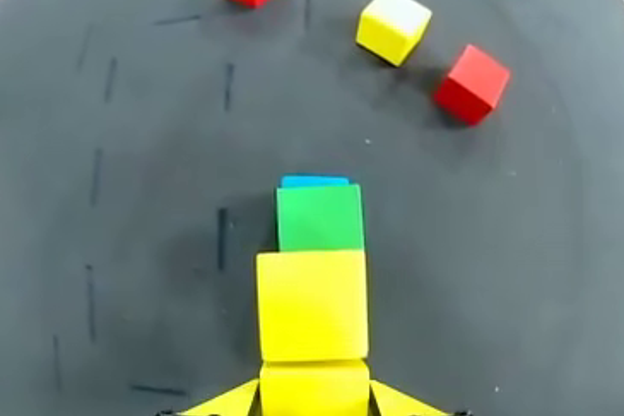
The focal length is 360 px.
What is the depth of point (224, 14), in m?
0.19
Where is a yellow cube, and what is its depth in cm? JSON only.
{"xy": [394, 19], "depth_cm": 16.2}
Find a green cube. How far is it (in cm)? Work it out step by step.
Pixel: (318, 216)
Endpoints: (277, 219), (361, 216)
Apparent size = sqrt((361 - 277)**2 + (219 - 216)**2) = 84 px
Real size ~ 3.0 cm
Depth = focal length * real size / apparent size = 360 * 3.0 / 84 = 12.9 cm
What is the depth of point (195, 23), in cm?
19.4
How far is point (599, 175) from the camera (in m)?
0.19
